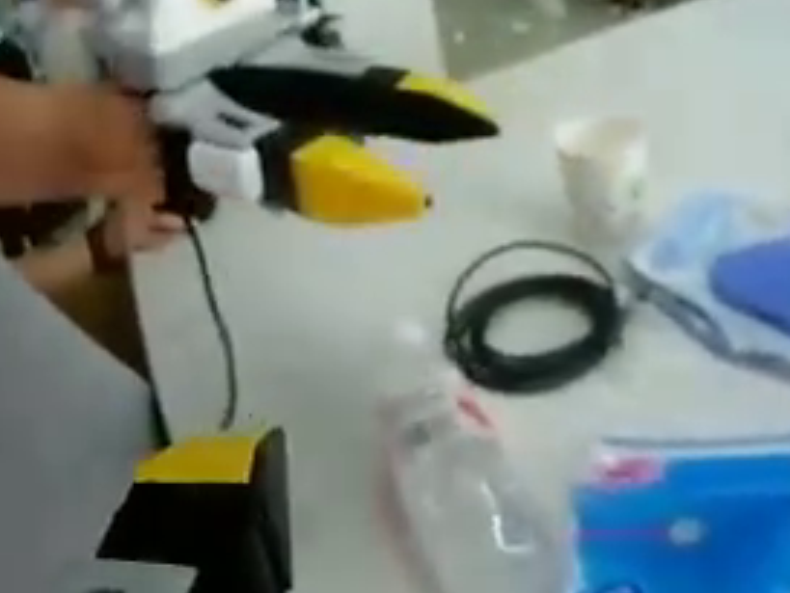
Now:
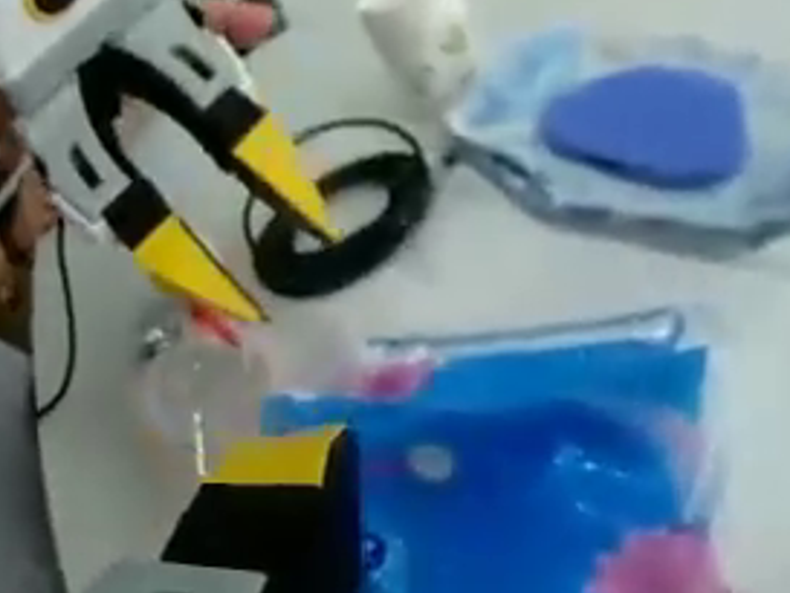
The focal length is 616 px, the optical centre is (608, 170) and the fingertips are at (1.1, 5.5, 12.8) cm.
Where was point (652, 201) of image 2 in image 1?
out of view
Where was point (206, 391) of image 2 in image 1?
[472, 474]
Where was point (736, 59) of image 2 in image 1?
out of view
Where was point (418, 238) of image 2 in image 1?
[616, 357]
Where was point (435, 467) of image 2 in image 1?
[688, 533]
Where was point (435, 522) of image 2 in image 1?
[685, 572]
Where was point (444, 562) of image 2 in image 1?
out of view
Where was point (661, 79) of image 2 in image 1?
out of view
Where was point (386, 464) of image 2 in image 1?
[649, 534]
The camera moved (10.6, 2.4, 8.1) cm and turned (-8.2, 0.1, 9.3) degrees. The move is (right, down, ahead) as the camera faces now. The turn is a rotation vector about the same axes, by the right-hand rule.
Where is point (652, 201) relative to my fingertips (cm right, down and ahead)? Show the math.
In image 1: out of view, so can't triangulate
Estimated depth ≈ 25.6 cm
Right of the camera = (x - centre x) * depth / focal length = (652 - 608) * 25.6 / 616 = 1.8 cm
Down from the camera = (y - centre y) * depth / focal length = (201 - 170) * 25.6 / 616 = 1.3 cm
Offset = (right, down, depth) - fingertips = (1.8, 1.3, 25.6) - (1.1, 5.5, 12.8) = (0.7, -4.2, 12.8) cm
Between the fingers? no
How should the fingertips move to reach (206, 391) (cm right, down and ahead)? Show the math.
In image 1: (472, 474)
Lens distortion: too large to triangulate
Estimated depth ≈ 16.7 cm
Right of the camera ≈ -13.7 cm
Down from the camera ≈ 7.6 cm
Offset = (right, down, depth) - fingertips = (-13.7, 7.6, 16.7) - (1.1, 5.5, 12.8) = (-14.8, 2.1, 3.9) cm
Between the fingers? no
